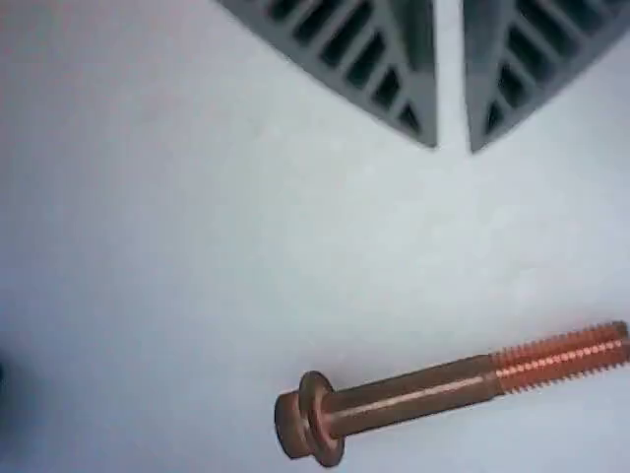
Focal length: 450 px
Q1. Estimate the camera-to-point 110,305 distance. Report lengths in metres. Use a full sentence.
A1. The distance between the lens and point 110,305 is 0.163 metres.

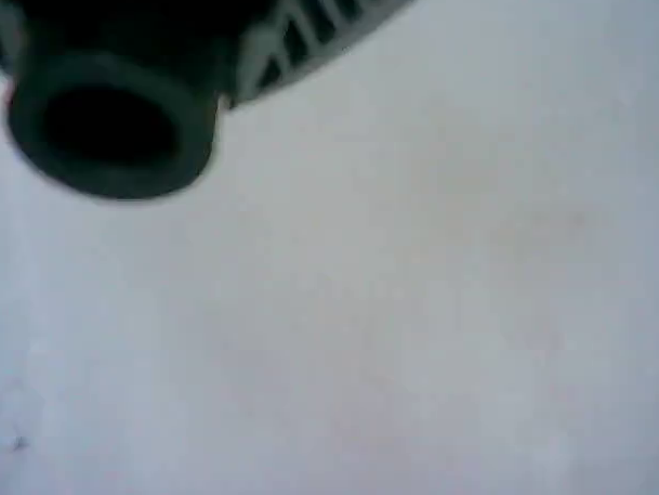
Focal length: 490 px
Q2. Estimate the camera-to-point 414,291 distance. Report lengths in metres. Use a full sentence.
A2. The distance between the lens and point 414,291 is 0.201 metres.

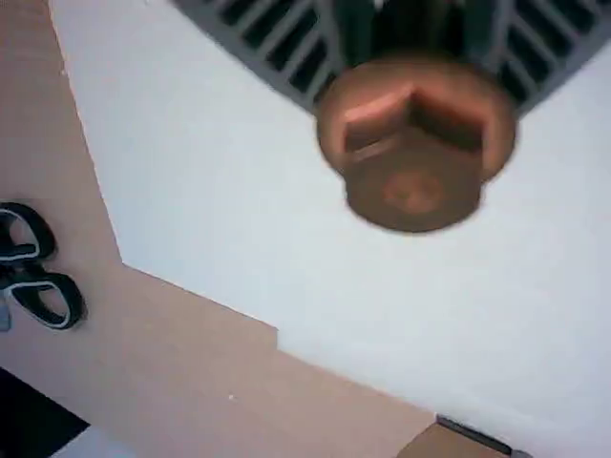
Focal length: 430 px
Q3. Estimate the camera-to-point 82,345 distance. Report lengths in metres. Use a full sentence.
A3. The distance between the lens and point 82,345 is 0.191 metres.

